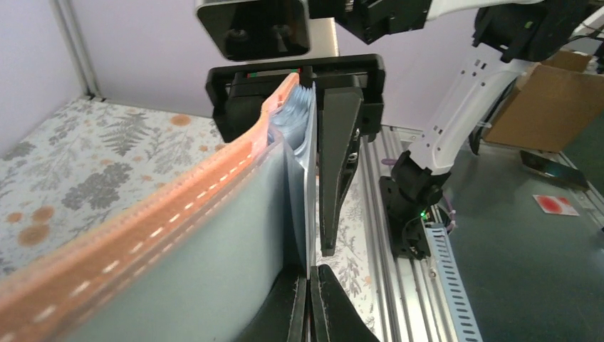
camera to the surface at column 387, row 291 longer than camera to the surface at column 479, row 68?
yes
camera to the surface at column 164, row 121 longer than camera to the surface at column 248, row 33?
yes
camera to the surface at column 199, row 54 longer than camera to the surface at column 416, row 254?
yes
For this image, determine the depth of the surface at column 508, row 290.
20.9 inches
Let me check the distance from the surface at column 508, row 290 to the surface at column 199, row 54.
31.7 inches
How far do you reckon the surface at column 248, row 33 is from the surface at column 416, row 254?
20.4 inches
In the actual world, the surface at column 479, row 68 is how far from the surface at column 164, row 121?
25.6 inches
